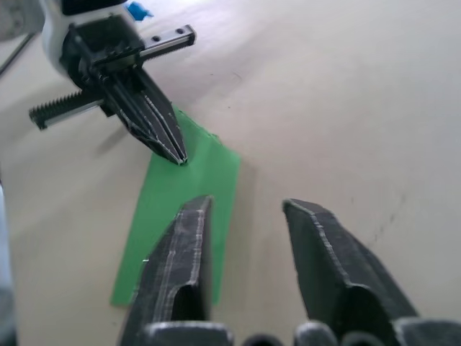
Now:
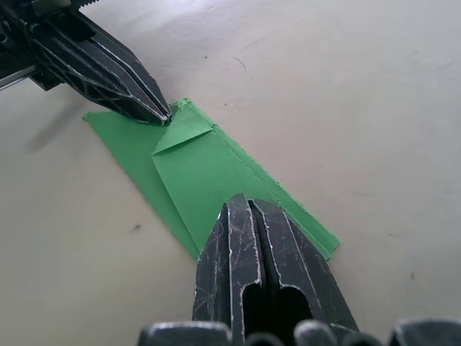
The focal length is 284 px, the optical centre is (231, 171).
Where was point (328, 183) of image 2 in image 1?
[300, 146]
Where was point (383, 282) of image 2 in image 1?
[333, 198]
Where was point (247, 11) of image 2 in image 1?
[241, 36]
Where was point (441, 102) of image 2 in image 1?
[377, 84]
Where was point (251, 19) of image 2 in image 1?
[245, 41]
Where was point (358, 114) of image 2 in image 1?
[320, 100]
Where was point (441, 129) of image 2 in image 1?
[376, 102]
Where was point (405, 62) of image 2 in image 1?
[355, 59]
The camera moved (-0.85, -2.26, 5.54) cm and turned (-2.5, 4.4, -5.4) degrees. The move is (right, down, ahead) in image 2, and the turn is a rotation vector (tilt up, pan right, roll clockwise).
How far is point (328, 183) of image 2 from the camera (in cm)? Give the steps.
Match in image 1: (300, 146)
Lens distortion: small
Without the rotation = (300, 146) rotated by (2.5, -4.4, 5.4) degrees = (280, 139)
Shift in x = 280 - 328 = -48 px
Pixels from centre = 280 - 231 = 49 px
Depth = (focal length * move right - pixels from centre * move ahead) / shift = (284 * (-0.85) - 49 * 5.54) / (-48) = (-241.4 - 271.46) / (-48) = -512.86 / (-48) = 10.7 cm
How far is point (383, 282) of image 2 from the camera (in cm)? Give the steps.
Match in image 1: (333, 198)
Lens distortion: small
Without the rotation = (333, 198) rotated by (2.5, -4.4, 5.4) degrees = (306, 193)
Shift in y = 193 - 282 = -89 px
Pixels from centre = 193 - 171 = 22 px
Depth = (focal length * move down - pixels from centre * move ahead) / shift = (284 * (-2.26) - 22 * 5.54) / (-89) = (-641.84 - 121.88) / (-89) = -763.72 / (-89) = 8.6 cm
